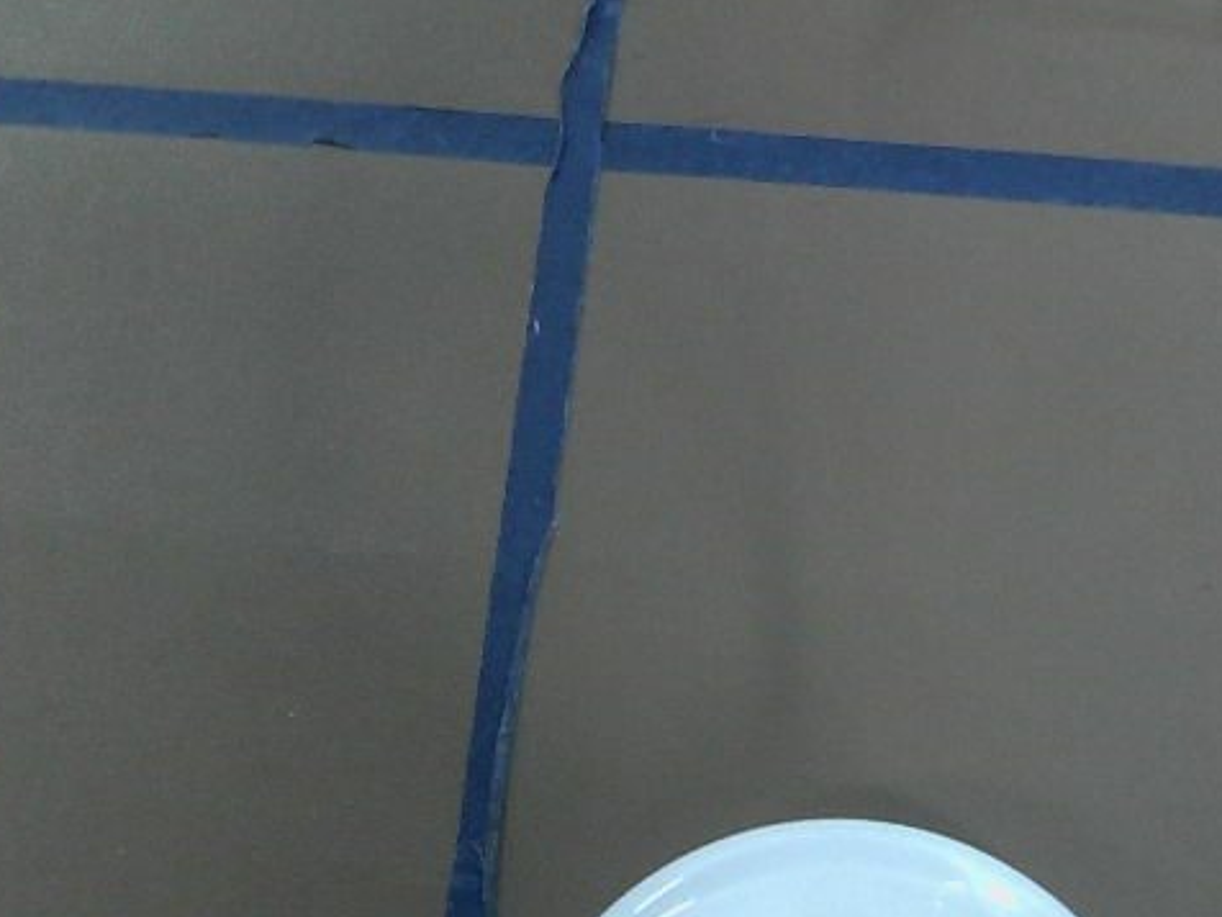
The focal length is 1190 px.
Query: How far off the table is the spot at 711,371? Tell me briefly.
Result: Its height is 0.0 cm.
